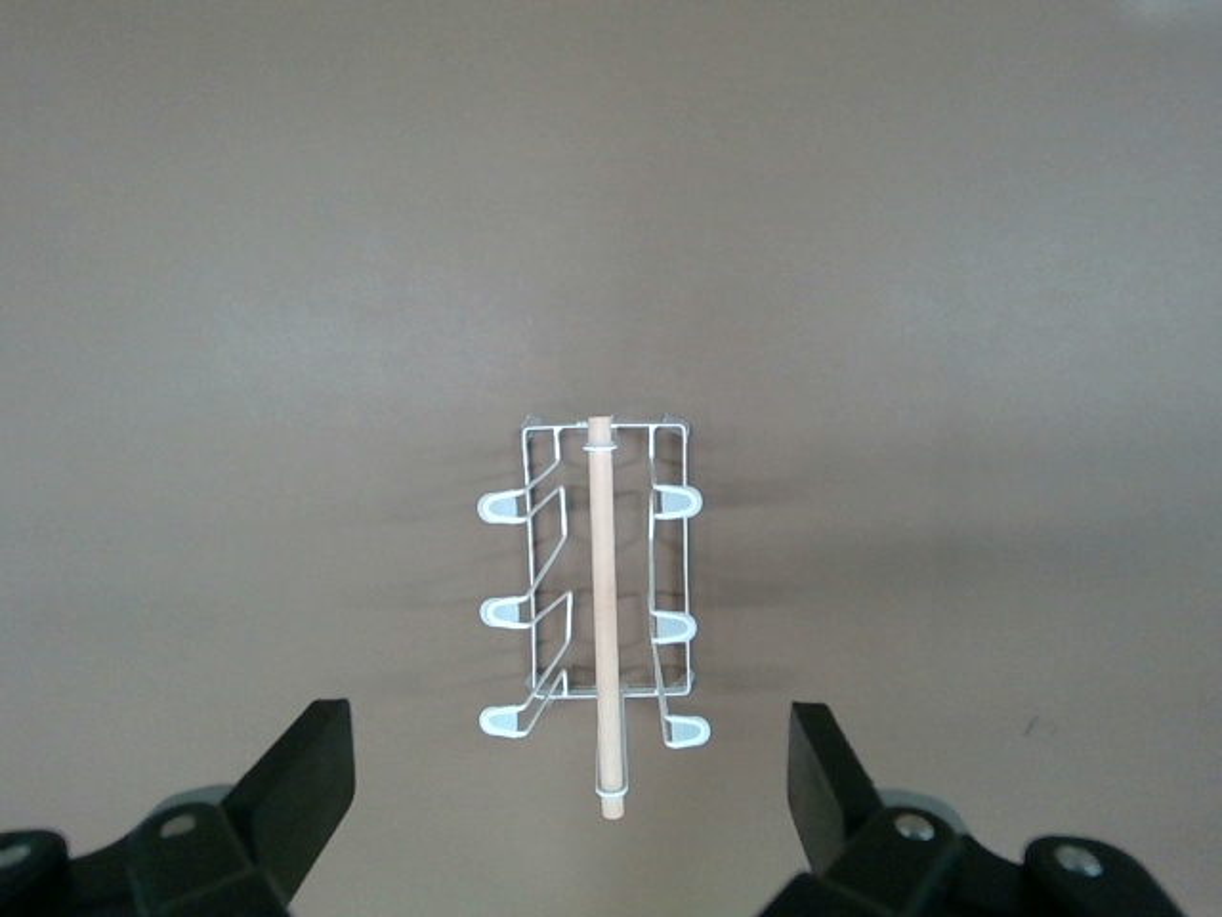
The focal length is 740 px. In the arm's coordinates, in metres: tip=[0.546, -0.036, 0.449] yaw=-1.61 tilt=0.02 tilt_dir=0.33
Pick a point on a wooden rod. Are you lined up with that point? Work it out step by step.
Wooden rod: at (600, 440)
Spot straight below the gripper: (604, 541)
Gap right in the image ≈ 0.000 m
Gap up in the image ≈ 0.060 m
Image right, in the arm's axes = (cos(yaw), sin(yaw)) = (cos(-1.61), sin(-1.61)) = (-0.039, -0.999)
Image up, in the arm's axes = (-sin(yaw), cos(yaw)) = (0.999, -0.039)
Move = gap right × image right + gap up × image up = 0.000 × (-0.039, -0.999) + 0.060 × (0.999, -0.039) = (0.060, -0.002) m
New position = tip + move = (0.546, -0.036) + (0.060, -0.002) = (0.606, -0.038) m
Distance to move = √(0.060² + (-0.002)²) = 0.060 m
Lined up (within 0.02 m)? 0.060 ≥ 0.02, so no
